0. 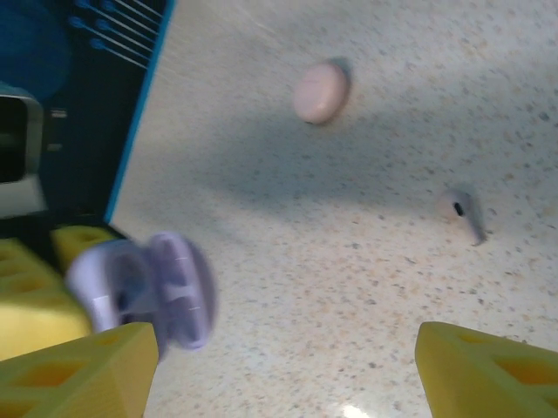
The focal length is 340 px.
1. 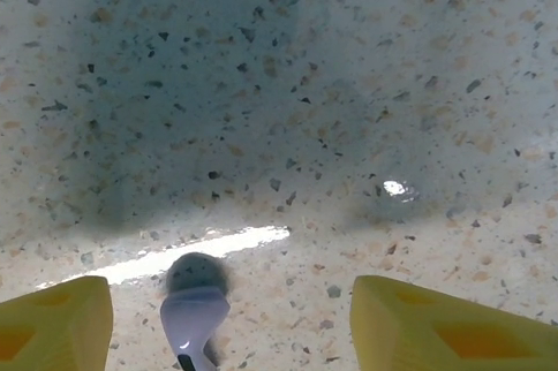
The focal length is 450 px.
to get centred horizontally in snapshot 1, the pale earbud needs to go right.
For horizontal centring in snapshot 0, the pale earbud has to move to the left.
